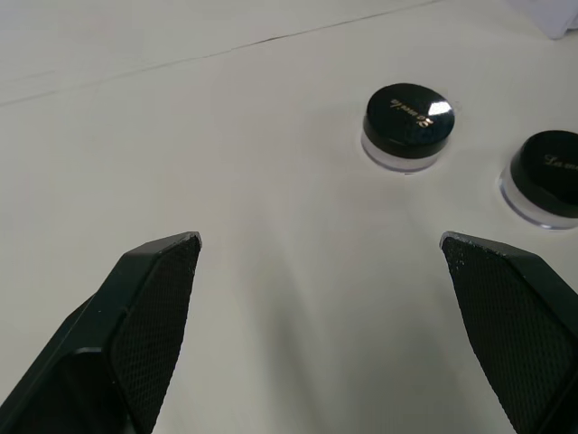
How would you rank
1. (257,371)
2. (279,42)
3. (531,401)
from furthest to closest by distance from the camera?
(279,42) > (257,371) > (531,401)

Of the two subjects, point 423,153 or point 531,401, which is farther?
point 423,153

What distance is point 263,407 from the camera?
155mm

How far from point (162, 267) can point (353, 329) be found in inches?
4.73

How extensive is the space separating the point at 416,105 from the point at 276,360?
0.168 m

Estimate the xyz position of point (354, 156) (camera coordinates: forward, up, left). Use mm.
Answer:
(228, 37, -42)

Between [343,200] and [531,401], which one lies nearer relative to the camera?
[531,401]

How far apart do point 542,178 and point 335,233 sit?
11.3 centimetres

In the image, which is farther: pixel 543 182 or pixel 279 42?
pixel 279 42

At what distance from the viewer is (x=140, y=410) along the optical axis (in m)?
0.064

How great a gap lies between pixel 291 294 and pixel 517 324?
124mm

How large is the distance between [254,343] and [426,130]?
152mm

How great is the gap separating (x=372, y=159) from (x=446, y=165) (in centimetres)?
4.6

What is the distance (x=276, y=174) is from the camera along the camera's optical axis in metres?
0.224

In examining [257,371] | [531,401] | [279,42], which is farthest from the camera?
[279,42]

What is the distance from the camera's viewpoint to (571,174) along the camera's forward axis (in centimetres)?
18.5

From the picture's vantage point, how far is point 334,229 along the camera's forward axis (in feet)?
0.659

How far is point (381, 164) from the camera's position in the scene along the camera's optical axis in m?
0.220

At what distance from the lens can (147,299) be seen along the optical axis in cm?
6.6

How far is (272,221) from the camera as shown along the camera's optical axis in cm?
20.6

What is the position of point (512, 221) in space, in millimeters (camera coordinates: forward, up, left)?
(198, -4, -126)

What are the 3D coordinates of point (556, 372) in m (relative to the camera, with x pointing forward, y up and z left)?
(0.059, -0.027, -0.045)

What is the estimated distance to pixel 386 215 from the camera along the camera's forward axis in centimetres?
20.4
